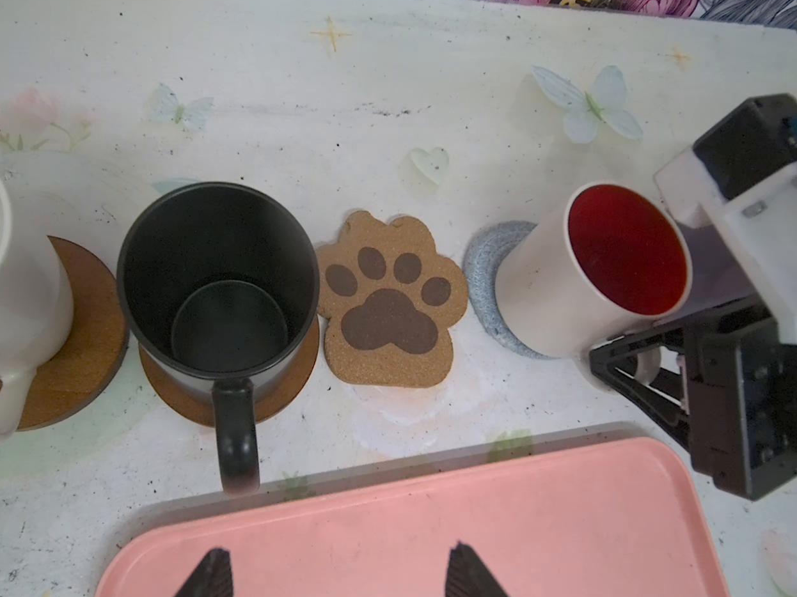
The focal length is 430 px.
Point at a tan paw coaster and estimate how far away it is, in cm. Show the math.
Pixel: (390, 305)
Edge pixels: (386, 385), (395, 219)
Size in the image = √((395 − 386)² + (385 − 219)²) = 166 px
True size ≈ 11.6 cm
Distance = focal length × true size / size in the image = 430 × 11.6 / 166 = 30.0 cm
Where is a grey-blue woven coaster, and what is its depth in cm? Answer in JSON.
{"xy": [485, 279], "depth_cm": 31.7}
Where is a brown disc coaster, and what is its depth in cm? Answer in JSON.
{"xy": [88, 331], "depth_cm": 24.8}
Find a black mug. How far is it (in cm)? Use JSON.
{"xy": [217, 286], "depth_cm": 26.2}
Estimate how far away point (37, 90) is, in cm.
29.7
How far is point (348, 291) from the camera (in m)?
0.294
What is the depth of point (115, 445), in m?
0.245
